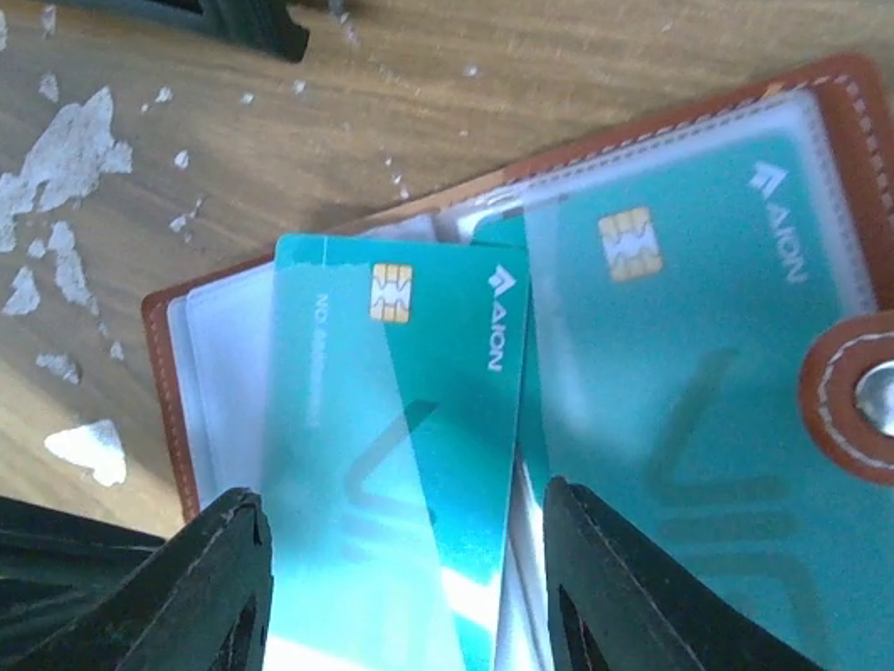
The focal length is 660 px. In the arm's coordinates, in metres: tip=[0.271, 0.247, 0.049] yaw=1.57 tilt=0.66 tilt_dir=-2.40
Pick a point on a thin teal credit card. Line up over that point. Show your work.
Thin teal credit card: pixel (392, 446)
Going straight down, the gripper lands at: (476, 478)
Offset right in the picture ≈ -0.017 m
Offset up in the picture ≈ 0.004 m
Picture right, in the arm's axes = (cos(yaw), sin(yaw)) = (cos(1.57), sin(1.57)) = (0.001, 1.000)
Picture up, in the arm's axes = (-sin(yaw), cos(yaw)) = (-1.000, 0.001)
Move = offset right × picture right + offset up × picture up = -0.017 × (0.001, 1.000) + 0.004 × (-1.000, 0.001) = (-0.004, -0.017) m
Goal = tip + move = (0.271, 0.247) + (-0.004, -0.017) = (0.267, 0.230) m
Distance to move = √((-0.004)² + (-0.017)²) = 0.017 m
Lined up before moving (within 0.02 m)? 0.017 < 0.02, so yes
